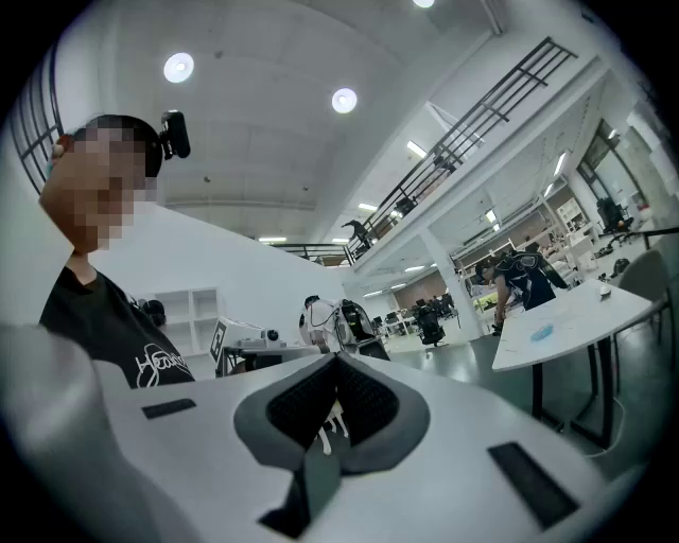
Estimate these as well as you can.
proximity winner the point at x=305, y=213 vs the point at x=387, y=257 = The point at x=387, y=257.
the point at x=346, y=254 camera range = 5.04m.
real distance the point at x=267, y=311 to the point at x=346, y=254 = 3.61m.
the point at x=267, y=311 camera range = 1.75m.
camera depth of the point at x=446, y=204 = 2.46m.
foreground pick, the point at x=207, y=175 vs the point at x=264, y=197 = The point at x=207, y=175.
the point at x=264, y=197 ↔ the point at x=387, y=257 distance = 4.35m.
